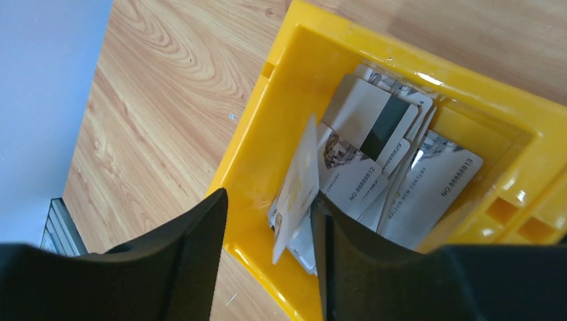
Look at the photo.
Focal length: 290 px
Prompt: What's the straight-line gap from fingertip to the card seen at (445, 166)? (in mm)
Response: Estimated at 100 mm.

